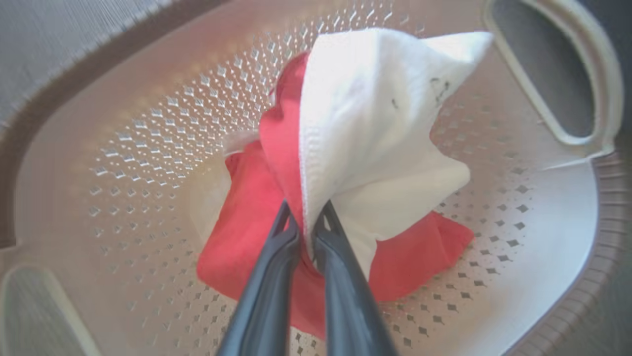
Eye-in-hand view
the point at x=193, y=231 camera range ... 0.245 m.
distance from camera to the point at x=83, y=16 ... 0.267 m.
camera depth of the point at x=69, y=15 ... 0.266 m.
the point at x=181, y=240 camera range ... 0.236 m.
